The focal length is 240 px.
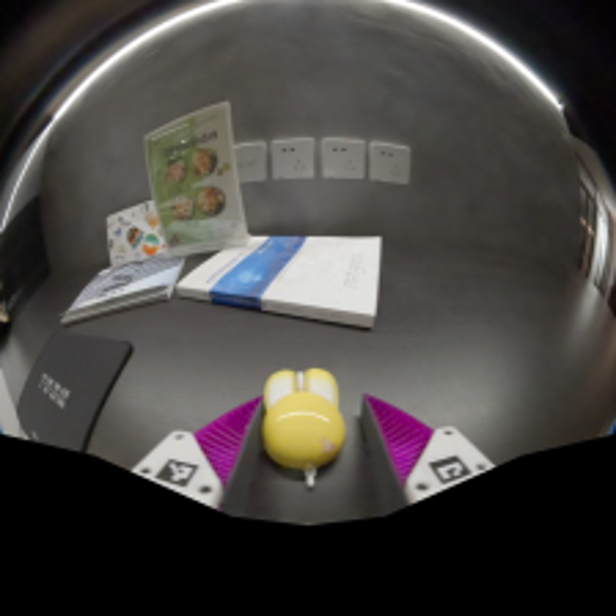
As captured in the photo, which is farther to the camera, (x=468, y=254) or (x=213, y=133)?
(x=468, y=254)

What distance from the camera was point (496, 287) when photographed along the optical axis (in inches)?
14.80

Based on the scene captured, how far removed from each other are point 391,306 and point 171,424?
305 millimetres

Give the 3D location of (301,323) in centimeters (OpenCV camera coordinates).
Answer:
(-0.9, 2.0, 29.8)

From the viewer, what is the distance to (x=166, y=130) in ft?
1.039

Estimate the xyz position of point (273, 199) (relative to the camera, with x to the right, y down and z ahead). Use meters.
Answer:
(-0.075, -0.234, 0.482)

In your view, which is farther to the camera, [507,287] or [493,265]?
[493,265]

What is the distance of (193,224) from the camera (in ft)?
1.454

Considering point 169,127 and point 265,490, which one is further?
point 169,127

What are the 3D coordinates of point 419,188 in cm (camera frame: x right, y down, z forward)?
(24.6, -26.3, 44.5)

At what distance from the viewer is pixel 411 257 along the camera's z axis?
46.9cm

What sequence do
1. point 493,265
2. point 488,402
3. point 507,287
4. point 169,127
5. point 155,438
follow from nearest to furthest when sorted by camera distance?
point 155,438, point 488,402, point 169,127, point 507,287, point 493,265

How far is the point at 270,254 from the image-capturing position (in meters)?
0.412

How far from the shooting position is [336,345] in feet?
0.870

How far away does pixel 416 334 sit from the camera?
0.904ft

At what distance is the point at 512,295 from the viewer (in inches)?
13.81

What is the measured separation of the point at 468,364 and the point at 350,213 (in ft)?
1.281

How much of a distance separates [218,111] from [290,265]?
335mm

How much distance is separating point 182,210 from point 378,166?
1.374 ft

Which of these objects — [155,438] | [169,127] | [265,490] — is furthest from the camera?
[169,127]

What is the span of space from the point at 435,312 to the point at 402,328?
7.3 cm

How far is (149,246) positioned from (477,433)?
0.711m

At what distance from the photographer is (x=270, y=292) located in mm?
314
